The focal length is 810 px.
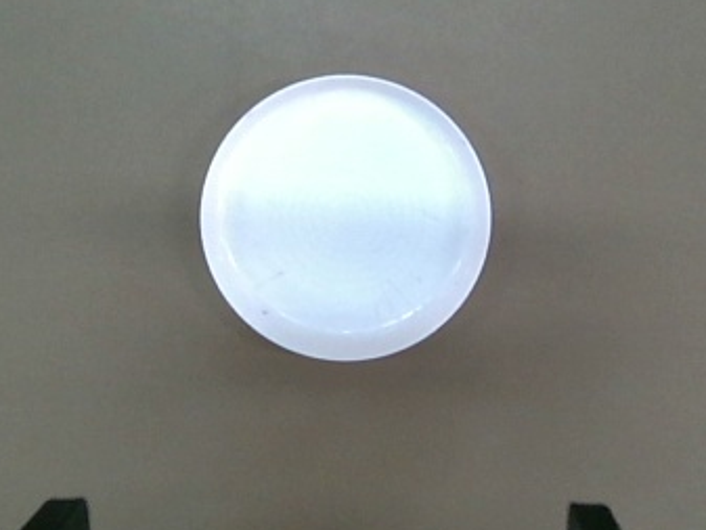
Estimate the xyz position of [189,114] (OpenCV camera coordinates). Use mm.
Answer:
(-104, -97, 520)

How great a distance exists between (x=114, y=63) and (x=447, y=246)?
24.4 cm

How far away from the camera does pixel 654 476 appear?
0.583 metres

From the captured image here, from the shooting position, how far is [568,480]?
583 millimetres

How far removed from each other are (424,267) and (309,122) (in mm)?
123

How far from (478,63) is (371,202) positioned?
0.113 metres

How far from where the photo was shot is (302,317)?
0.552 m

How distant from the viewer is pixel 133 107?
0.518 meters

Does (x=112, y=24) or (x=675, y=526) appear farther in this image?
(x=675, y=526)

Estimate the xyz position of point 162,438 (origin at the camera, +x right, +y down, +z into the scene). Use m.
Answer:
(-0.131, 0.119, 0.571)

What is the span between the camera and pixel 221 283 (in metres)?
0.528

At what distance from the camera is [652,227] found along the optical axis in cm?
54.1

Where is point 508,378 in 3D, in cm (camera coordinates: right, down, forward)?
(10.8, 7.8, 56.5)

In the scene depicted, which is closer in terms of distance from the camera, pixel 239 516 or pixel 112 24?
pixel 112 24

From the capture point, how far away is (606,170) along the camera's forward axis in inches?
20.95

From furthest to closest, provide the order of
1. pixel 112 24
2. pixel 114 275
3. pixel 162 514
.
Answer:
pixel 162 514
pixel 114 275
pixel 112 24

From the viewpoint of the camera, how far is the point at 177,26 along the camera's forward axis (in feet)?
1.662

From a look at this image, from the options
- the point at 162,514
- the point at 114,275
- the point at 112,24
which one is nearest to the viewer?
the point at 112,24

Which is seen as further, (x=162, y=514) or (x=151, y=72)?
(x=162, y=514)

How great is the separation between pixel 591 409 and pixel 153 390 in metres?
0.305

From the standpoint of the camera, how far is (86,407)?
565 mm

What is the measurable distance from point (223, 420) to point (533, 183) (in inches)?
10.48

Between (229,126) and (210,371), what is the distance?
0.547ft
